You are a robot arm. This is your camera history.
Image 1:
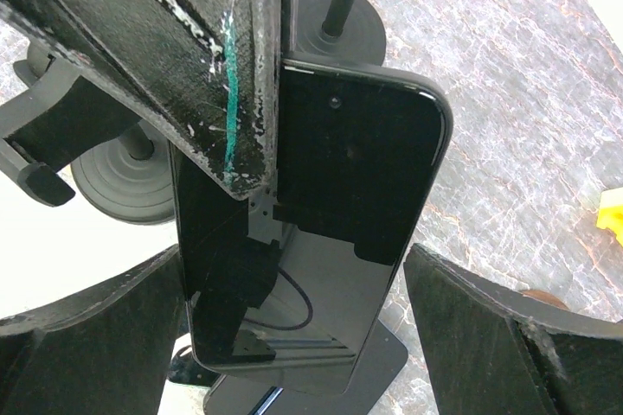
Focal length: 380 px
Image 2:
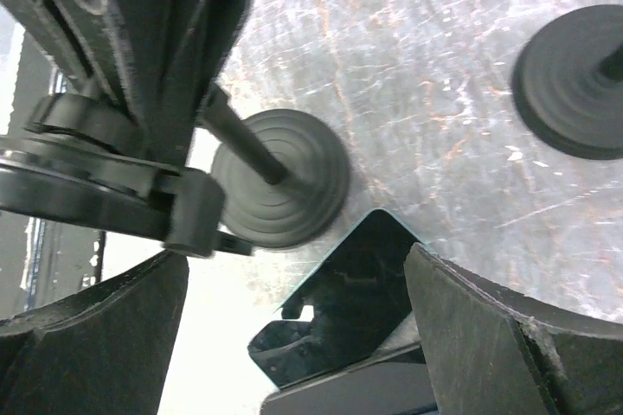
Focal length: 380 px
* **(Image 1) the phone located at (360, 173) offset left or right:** Right by 0.017 m
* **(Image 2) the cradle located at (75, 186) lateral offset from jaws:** Left by 0.043 m
